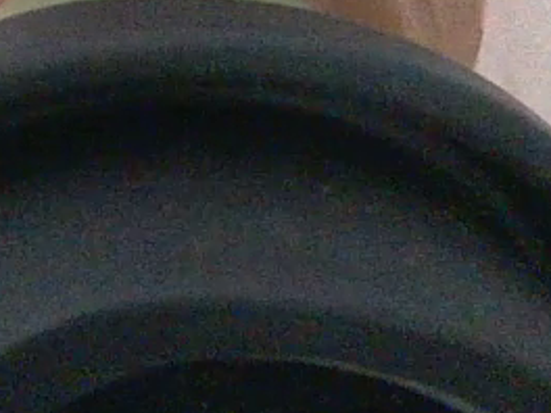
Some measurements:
### Camera-to-point at column 328, row 188 range?
7 cm

### How far is the point at column 493, row 215 from me, looking through this camera?
8 cm

### Roughly how far is the point at column 328, row 188 from the point at column 232, row 232 in the actual scene?
1 cm

### I want to know how far the point at column 34, row 82 is from the camera.
6 cm

### What's the z-distance of the point at column 126, row 399 from the camera?
7 cm

### Quick one: depth of the point at column 232, row 232?
6 cm

### Distance, the point at column 186, row 59 to the point at column 493, row 215?
3 cm

